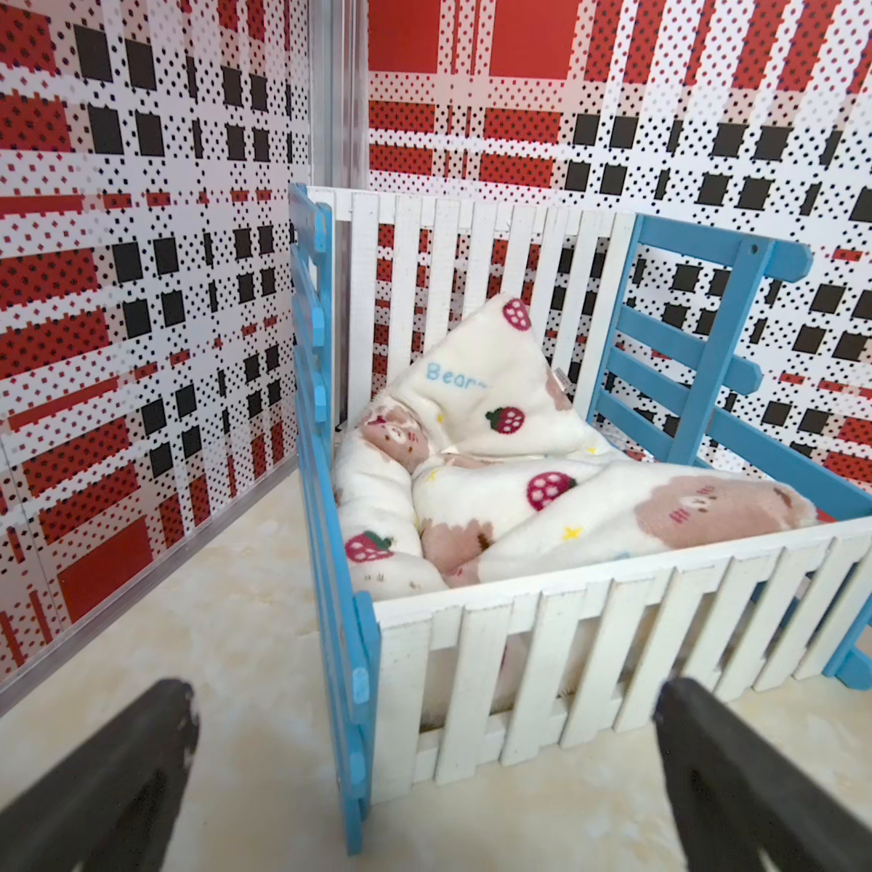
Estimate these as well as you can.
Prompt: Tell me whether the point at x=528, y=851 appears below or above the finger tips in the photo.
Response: below

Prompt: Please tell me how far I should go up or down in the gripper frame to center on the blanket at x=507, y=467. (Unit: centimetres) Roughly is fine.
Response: 8cm down

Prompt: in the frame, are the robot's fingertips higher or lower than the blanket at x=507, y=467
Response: lower

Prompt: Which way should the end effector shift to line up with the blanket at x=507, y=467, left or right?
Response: right

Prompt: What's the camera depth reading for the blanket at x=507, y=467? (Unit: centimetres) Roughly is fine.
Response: about 32cm

